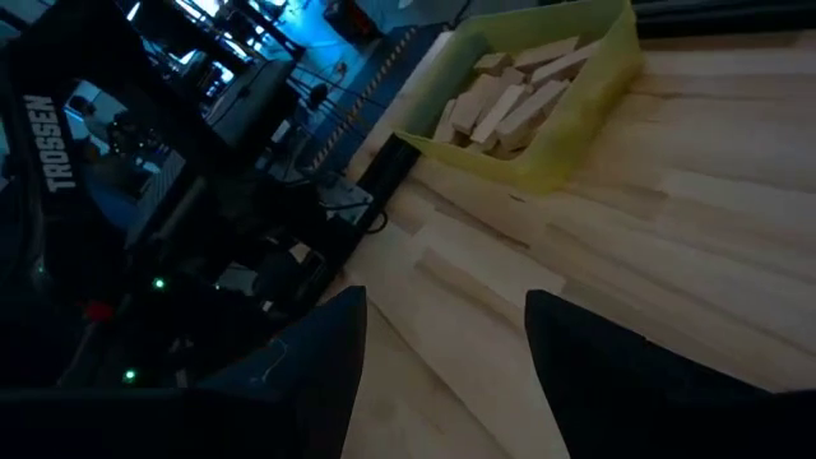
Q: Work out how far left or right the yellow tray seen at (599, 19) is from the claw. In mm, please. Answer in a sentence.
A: The horizontal offset in the image from the tool tip to the yellow tray is 169 mm to the right.
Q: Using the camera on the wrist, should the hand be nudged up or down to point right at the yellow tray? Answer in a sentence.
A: To point straight at the yellow tray, the robot's hand shifts in its camera picture up.
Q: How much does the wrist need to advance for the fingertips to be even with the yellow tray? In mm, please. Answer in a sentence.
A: The approach depth from the fingertips to the yellow tray is about 347 mm.
